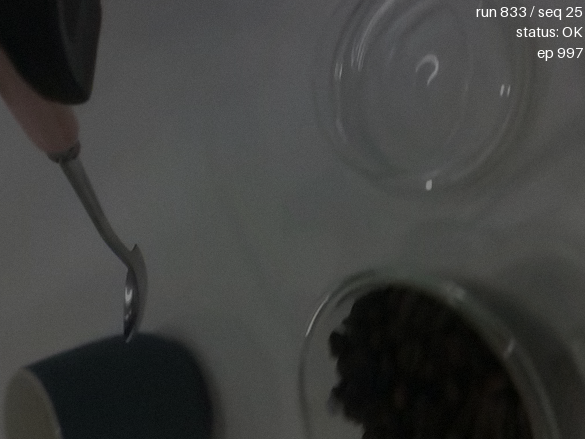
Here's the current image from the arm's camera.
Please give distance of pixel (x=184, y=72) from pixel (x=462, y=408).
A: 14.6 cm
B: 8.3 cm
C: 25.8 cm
C
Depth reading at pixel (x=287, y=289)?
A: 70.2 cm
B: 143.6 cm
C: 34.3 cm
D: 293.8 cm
C
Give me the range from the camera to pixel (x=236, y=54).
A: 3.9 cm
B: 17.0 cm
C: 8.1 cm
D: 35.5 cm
D
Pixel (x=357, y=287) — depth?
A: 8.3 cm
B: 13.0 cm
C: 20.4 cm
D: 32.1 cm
C
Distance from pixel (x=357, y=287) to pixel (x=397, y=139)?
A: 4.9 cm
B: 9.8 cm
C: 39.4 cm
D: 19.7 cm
B
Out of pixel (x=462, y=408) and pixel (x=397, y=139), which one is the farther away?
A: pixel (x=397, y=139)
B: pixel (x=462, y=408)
A
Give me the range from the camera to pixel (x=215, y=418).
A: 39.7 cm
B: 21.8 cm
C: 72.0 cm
A
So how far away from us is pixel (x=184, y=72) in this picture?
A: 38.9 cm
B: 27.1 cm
A
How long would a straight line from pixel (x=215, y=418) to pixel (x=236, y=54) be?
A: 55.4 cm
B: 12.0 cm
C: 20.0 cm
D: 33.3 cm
C
